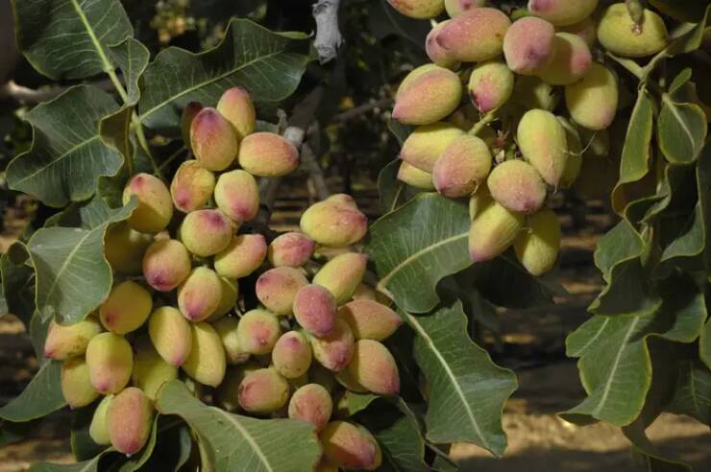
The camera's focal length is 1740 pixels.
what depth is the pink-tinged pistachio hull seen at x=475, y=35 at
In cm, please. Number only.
56.0
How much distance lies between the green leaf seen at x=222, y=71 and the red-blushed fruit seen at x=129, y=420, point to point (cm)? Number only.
13.9
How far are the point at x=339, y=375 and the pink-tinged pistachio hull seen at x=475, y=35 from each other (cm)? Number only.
12.4
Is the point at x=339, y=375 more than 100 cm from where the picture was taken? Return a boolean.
False
